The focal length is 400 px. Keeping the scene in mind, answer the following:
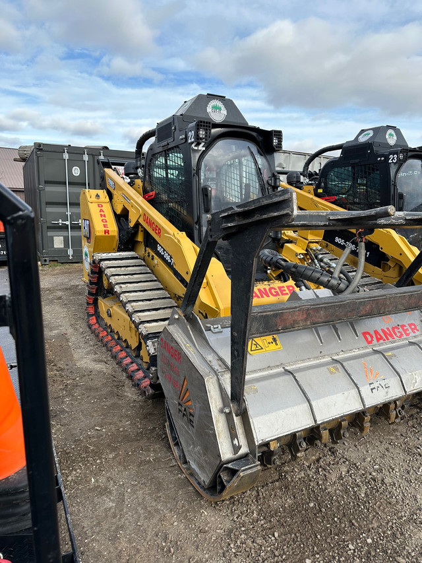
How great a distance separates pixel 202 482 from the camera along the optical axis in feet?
7.48

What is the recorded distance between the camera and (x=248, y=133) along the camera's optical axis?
13.1 ft

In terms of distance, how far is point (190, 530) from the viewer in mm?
2182

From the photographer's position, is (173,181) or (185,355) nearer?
(185,355)

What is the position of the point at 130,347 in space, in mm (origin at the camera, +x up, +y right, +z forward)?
(-678, -824, 4125)

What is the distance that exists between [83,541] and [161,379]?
3.27 ft

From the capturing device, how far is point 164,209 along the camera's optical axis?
4.41 meters

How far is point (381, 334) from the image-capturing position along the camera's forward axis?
2938 millimetres

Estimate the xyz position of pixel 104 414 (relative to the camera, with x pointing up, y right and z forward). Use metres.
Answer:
(-1.11, -0.89, 3.35)

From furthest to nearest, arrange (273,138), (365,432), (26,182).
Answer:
(26,182), (273,138), (365,432)

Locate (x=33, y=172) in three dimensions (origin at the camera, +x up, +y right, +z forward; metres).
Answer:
(2.77, -4.53, 10.22)

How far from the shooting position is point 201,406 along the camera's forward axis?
223 cm

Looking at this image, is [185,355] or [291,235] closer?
[185,355]

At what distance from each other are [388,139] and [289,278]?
14.6ft

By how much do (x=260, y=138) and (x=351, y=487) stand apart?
319 cm

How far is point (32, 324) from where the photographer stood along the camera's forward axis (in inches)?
31.8

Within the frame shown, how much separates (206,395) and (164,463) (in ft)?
2.86

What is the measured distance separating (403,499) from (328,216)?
1772mm

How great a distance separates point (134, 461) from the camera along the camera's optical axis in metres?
2.74

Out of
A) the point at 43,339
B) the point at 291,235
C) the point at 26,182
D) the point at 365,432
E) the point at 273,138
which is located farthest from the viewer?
the point at 26,182

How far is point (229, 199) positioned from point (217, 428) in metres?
2.42

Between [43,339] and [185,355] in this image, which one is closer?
[43,339]

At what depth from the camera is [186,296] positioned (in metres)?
2.58
